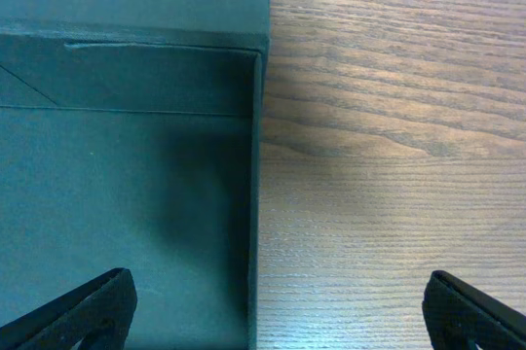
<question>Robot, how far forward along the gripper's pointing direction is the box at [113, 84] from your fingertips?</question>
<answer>9.2 cm</answer>
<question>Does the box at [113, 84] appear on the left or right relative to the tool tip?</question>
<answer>left</answer>
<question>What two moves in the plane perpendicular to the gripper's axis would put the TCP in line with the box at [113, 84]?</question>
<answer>8.2 cm to the left, then 4.4 cm up</answer>
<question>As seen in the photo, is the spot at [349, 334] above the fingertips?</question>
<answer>no</answer>
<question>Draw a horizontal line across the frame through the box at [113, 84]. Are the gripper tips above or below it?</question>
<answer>below</answer>
